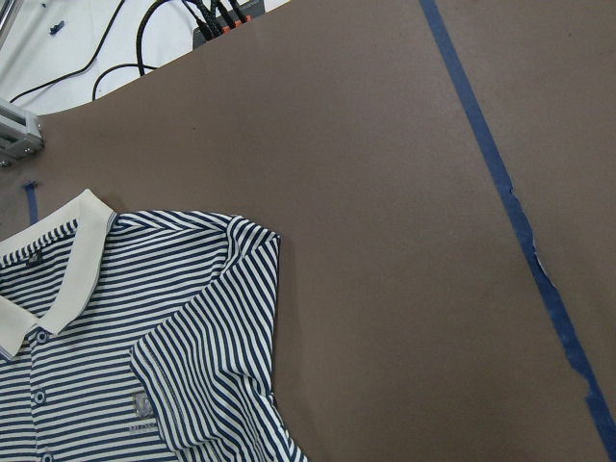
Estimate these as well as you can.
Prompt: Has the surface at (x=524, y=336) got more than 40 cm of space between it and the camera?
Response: No.

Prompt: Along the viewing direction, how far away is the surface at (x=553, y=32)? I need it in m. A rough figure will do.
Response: Roughly 0.31 m from the viewpoint.

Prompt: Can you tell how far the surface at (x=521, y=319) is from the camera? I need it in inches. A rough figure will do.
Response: It's 11 in away.

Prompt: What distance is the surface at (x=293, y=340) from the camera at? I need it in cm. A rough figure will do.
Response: It's 32 cm away.

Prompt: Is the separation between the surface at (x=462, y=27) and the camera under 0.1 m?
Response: No.

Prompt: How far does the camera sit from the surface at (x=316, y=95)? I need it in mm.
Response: 357 mm, roughly.

